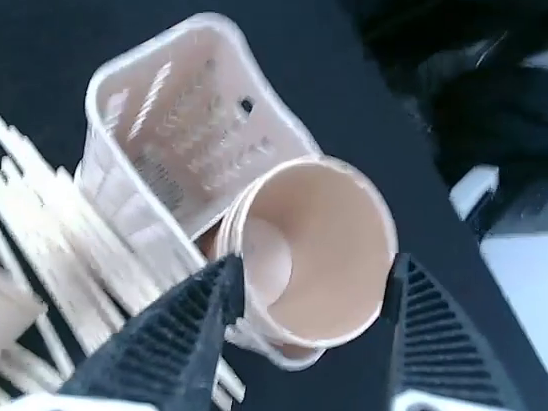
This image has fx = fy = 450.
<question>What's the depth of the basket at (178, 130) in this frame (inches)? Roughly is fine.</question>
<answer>Roughly 13 in</answer>
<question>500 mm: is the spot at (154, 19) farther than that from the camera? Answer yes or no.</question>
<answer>No</answer>
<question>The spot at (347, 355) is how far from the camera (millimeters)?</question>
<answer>Roughly 385 mm</answer>
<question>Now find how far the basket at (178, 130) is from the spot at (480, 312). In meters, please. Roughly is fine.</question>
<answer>Roughly 0.35 m</answer>
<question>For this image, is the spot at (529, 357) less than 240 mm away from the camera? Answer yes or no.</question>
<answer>No</answer>
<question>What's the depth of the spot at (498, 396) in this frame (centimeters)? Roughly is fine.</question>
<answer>Roughly 8 cm</answer>
